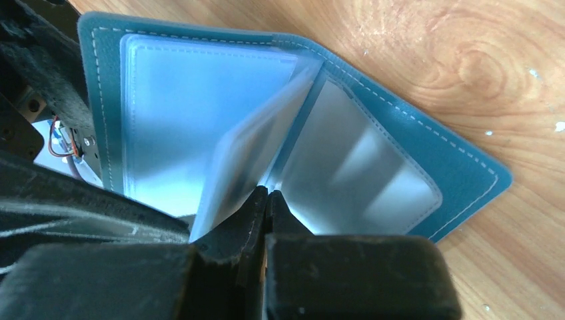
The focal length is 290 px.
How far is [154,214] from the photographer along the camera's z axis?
10.0 cm

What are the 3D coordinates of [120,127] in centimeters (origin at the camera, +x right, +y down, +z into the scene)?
(-5.7, -1.1, 10.3)

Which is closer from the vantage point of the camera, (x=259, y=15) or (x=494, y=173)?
(x=494, y=173)

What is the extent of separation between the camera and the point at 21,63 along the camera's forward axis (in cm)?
11.3

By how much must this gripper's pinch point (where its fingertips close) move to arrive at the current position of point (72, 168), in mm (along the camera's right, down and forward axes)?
(-254, -6, 207)

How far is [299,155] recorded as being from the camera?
0.135 meters

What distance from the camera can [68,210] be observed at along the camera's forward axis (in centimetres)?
8.6

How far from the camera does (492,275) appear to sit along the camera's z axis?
0.106 meters

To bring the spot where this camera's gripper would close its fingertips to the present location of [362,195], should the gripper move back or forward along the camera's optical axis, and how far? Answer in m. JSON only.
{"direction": "back", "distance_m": 0.027}

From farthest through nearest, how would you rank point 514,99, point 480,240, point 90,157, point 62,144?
1. point 62,144
2. point 90,157
3. point 480,240
4. point 514,99

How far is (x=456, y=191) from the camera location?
99 millimetres

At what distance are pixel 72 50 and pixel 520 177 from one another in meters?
0.158

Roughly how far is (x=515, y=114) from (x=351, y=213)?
69mm

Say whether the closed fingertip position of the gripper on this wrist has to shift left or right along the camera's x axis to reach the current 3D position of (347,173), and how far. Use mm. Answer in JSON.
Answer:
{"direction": "right", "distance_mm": 35}

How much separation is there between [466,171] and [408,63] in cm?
4.1

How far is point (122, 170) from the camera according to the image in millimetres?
114

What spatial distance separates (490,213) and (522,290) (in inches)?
1.24

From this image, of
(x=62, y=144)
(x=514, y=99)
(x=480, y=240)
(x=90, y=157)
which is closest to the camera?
(x=514, y=99)

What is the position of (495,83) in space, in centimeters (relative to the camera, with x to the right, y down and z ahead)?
(6.4, -2.2, 8.3)

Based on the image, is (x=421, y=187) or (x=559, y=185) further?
(x=421, y=187)

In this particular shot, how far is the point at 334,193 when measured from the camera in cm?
13.0

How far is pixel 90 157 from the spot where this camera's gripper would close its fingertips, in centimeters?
27.1

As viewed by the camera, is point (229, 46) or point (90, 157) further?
point (90, 157)

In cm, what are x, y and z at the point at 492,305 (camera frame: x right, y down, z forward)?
(8.3, 5.7, 11.1)

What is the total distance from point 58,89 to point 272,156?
0.313 feet

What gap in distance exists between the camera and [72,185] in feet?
0.275

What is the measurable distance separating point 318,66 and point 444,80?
0.045 meters
